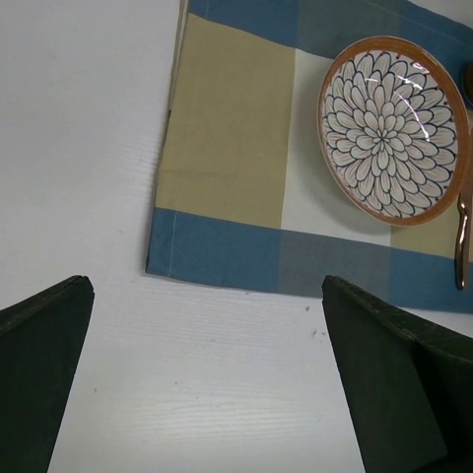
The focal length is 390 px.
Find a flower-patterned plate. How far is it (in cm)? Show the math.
Pixel: (394, 137)
Edge pixels: (380, 37), (407, 225)
Size in the image = √((407 − 380)² + (225 − 37)²) = 190 px
Physical size ≈ 20.4 cm
Distance from the camera = focal length × physical size ÷ size in the image = 390 × 20.4 ÷ 190 = 41.9 cm
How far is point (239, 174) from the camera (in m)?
0.38
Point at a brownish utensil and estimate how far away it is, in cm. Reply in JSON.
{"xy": [465, 202], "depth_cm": 47.4}
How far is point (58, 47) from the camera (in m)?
0.34
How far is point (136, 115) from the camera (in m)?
0.35
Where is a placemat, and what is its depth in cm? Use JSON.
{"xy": [252, 214], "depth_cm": 38.3}
